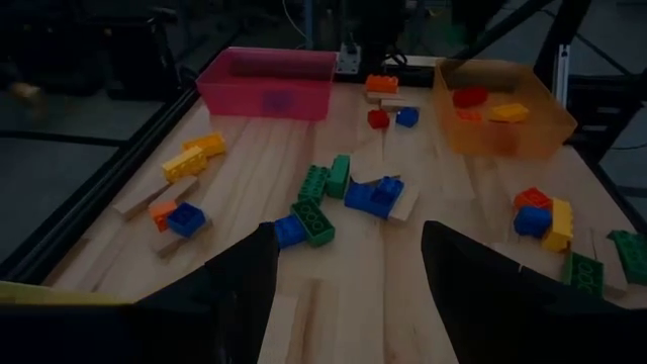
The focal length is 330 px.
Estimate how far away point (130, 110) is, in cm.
229.9
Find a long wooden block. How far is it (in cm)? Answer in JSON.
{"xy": [131, 205], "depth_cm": 44.1}
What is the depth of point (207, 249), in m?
0.407
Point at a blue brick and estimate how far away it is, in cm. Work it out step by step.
Location: (288, 228)
Endpoints: (284, 218), (294, 244)
Apparent span = √((294 − 284)² + (244 − 218)²) = 28 px
Actual span ≈ 3.5 cm
Depth = focal length × actual span / apparent span = 330 × 3.5 / 28 = 41.2 cm
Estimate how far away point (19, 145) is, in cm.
199.9
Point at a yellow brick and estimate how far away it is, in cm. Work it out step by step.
Location: (511, 112)
Endpoints: (491, 112), (529, 112)
Apparent span = 529 − 491 = 38 px
Actual span ≈ 7.2 cm
Depth = focal length × actual span / apparent span = 330 × 7.2 / 38 = 62.5 cm
